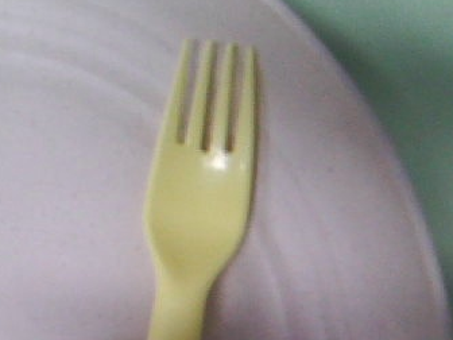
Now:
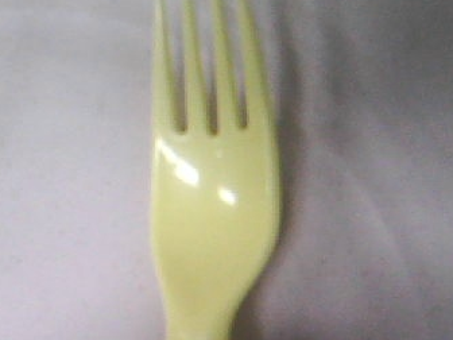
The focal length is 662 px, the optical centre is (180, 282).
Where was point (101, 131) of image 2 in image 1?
[34, 143]
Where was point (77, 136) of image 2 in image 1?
[15, 146]
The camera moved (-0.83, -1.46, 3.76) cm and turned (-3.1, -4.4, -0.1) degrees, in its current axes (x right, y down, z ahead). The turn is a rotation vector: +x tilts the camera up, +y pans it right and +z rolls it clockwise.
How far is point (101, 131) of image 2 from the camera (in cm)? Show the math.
Match in image 1: (34, 143)
Lens distortion: small
With the camera's turn undone = (34, 143) rotated by (3.1, 4.4, 0.1) degrees = (85, 107)
Shift in y = 107 − 131 = -24 px
Pixels from centre = 107 − 282 = -175 px
Depth = (focal length × move down − pixels from centre × move ahead) / shift = (662 × (-1.46) − (-175) × 3.76) / (-24) = (-966.52 − (-658)) / (-24) = -308.52 / (-24) = 12.9 cm
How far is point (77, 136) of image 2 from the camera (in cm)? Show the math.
Match in image 1: (15, 146)
Lens distortion: small
With the camera's turn undone = (15, 146) rotated by (3.1, 4.4, 0.1) degrees = (67, 110)
Shift in y = 110 − 136 = -26 px
Pixels from centre = 110 − 282 = -172 px
Depth = (focal length × move down − pixels from centre × move ahead) / shift = (662 × (-1.46) − (-172) × 3.76) / (-26) = (-966.52 − (-646.72)) / (-26) = -319.8 / (-26) = 12.3 cm
